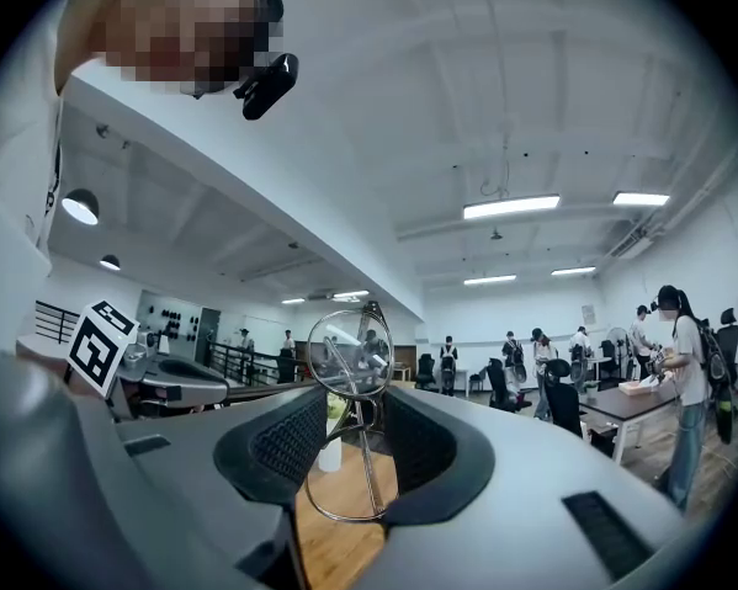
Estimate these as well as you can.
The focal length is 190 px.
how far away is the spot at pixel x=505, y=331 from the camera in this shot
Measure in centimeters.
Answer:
467.5
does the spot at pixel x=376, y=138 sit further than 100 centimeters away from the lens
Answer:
yes
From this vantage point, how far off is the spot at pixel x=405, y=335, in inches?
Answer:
232.5
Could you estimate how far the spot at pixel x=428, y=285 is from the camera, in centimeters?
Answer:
566.8
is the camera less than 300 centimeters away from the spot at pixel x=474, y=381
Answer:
no
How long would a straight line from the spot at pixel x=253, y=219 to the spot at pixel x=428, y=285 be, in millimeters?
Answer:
4961
